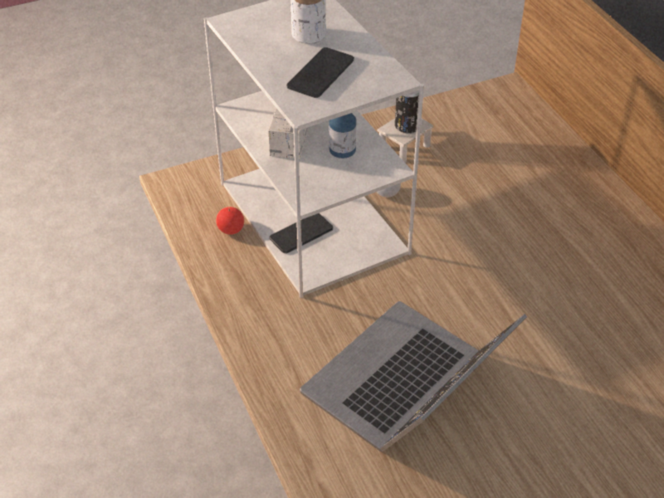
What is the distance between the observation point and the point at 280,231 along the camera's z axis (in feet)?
7.85

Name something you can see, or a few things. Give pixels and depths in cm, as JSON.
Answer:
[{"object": "phone", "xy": [320, 72], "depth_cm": 204.6}, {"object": "bottle", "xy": [343, 136], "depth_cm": 218.9}]

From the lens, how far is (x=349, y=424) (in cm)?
201.5

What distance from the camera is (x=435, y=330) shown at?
86.09 inches

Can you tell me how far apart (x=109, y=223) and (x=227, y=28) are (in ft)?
5.60

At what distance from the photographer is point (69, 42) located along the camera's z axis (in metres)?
4.56

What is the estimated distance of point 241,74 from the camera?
4389mm

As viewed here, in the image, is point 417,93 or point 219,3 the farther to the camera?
point 219,3

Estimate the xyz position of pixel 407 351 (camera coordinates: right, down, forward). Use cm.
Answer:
(15.8, 21.6, 214.5)

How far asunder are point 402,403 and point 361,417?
0.09 metres

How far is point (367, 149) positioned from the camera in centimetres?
225.3

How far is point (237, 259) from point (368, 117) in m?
0.62

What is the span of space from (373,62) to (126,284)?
171.2cm

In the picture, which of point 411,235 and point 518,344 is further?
point 411,235

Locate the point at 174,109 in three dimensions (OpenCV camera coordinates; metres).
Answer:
(-0.650, -0.574, 4.212)

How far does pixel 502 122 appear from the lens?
2.72m

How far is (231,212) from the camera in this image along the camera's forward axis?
2.38 m

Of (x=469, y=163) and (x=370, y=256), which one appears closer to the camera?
(x=370, y=256)
